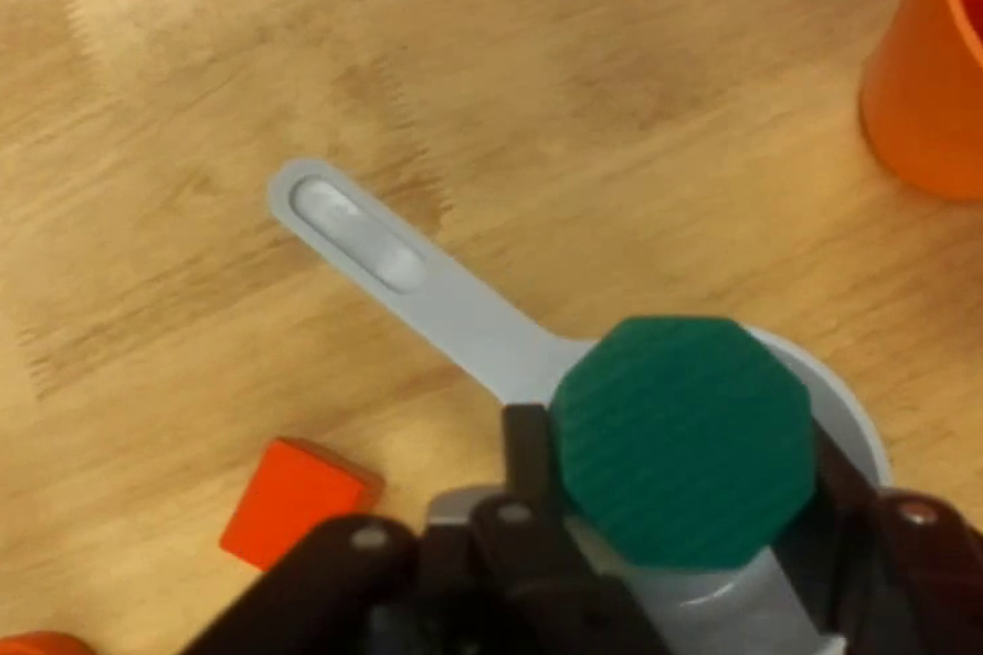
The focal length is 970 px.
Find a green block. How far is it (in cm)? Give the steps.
Pixel: (682, 444)
Edge pixels: (597, 530), (774, 354)
Size in the image = √((774 − 597)² + (530 − 354)²) = 250 px
Real size ≈ 4.0 cm
Distance from the camera = focal length × real size ÷ size in the image = 970 × 4.0 ÷ 250 = 15.5 cm
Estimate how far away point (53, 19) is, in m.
0.303
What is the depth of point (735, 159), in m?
0.286
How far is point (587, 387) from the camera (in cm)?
15.4
